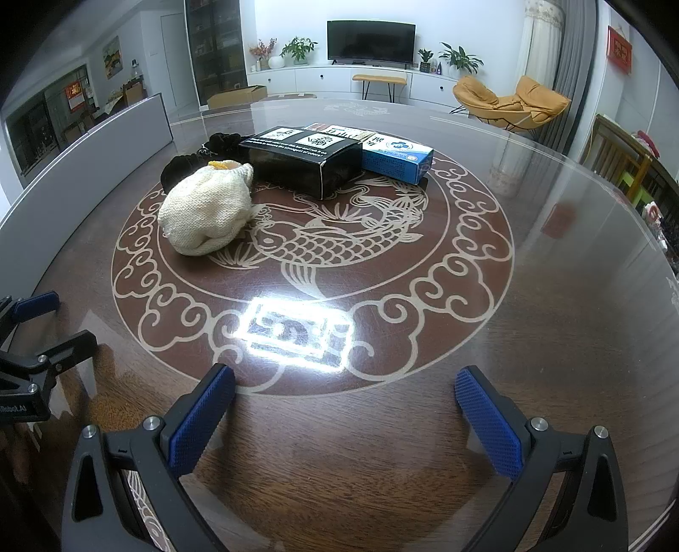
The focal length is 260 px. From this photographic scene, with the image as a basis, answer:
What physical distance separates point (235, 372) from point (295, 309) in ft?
0.15

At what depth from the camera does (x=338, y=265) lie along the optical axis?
0.16m

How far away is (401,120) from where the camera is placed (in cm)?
33.5

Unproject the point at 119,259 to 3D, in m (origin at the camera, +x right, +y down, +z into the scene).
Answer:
(-0.196, -0.027, 0.166)

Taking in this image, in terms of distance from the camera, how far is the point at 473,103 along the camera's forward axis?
132.9 centimetres

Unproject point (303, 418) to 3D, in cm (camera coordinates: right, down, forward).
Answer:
(-1.7, 5.7, 10.5)

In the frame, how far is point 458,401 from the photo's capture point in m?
0.10

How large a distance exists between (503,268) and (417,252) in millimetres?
65

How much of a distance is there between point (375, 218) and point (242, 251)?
0.318 ft

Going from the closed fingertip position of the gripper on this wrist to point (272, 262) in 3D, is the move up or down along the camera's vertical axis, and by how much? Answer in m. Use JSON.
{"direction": "up", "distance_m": 0.053}

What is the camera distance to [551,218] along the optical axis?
0.655ft

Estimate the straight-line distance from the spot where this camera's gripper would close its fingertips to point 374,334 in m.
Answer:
0.02

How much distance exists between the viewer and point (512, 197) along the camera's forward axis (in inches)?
8.45

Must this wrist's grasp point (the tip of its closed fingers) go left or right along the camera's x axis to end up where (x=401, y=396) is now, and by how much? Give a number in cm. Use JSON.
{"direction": "right", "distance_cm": 2.6}

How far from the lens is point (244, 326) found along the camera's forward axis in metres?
0.13

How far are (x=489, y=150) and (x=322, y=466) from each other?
403 millimetres

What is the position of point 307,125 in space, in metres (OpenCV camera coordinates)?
(-0.050, -0.232, 0.314)

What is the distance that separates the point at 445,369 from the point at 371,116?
381mm

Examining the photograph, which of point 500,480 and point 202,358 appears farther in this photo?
point 202,358

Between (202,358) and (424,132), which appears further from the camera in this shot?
(424,132)

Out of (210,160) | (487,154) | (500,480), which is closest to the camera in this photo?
(500,480)

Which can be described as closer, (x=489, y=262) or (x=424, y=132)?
(x=489, y=262)

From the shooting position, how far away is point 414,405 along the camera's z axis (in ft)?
0.35

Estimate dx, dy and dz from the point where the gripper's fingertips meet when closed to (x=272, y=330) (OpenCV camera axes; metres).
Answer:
(-0.037, -0.015, 0.002)

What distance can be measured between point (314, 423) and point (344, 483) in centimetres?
3.1

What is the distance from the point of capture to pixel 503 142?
32.3 centimetres

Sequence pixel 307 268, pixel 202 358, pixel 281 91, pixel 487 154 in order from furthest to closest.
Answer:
1. pixel 281 91
2. pixel 487 154
3. pixel 307 268
4. pixel 202 358
